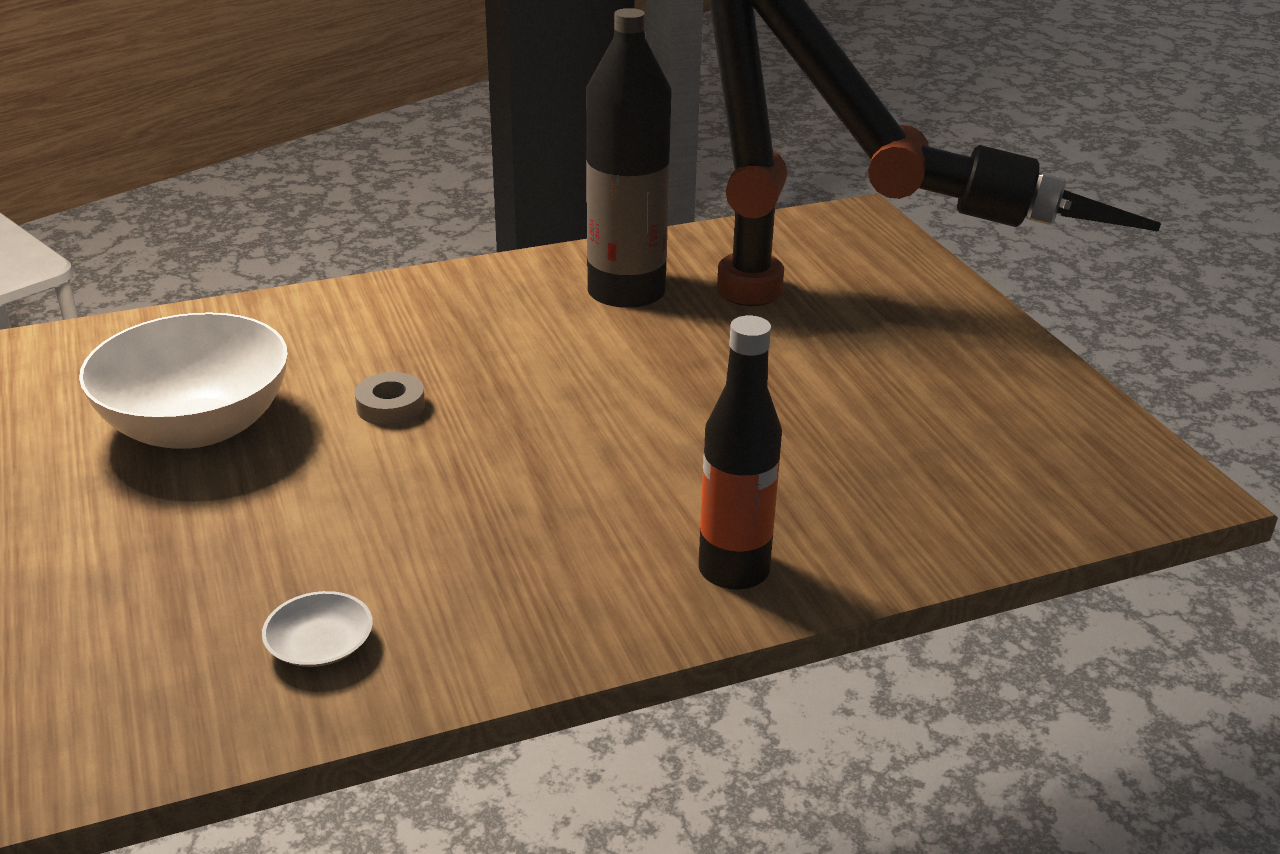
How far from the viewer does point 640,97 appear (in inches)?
55.10

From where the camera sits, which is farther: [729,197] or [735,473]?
[729,197]

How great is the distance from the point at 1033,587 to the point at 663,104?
2.000 ft

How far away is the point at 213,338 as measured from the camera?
1.37 meters

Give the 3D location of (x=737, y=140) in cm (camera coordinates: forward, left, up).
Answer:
(144.8, -10.1, 29.8)

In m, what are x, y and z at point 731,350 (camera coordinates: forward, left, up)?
(1.042, -0.068, 0.057)

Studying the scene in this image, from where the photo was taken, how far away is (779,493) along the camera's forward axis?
125.0 centimetres

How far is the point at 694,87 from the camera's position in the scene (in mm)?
3075

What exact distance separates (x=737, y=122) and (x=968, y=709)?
125.6 cm

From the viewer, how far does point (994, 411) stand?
136.7 cm

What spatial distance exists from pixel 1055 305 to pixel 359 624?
8.968 ft

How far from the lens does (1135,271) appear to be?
363.0cm

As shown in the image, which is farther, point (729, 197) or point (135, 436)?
point (729, 197)

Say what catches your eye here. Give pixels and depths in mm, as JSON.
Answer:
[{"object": "bowl", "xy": [186, 378], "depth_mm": 1367}, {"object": "bottle", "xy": [627, 169], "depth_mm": 1438}]

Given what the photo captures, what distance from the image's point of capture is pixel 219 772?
0.97 meters

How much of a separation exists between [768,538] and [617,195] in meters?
0.48

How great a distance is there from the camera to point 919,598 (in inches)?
44.64
